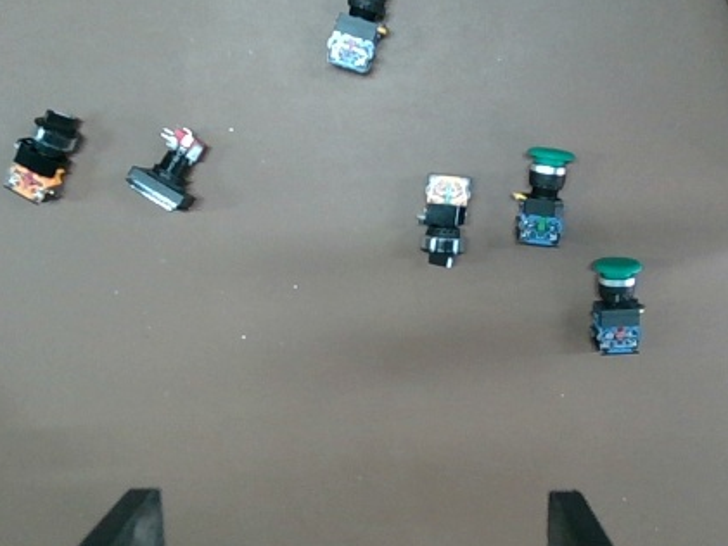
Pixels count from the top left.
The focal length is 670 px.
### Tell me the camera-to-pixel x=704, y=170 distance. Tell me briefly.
547 millimetres from the camera.

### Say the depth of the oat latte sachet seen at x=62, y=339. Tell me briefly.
This image doesn't seem to have an oat latte sachet in it.

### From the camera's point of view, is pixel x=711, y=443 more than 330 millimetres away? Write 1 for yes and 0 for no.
1

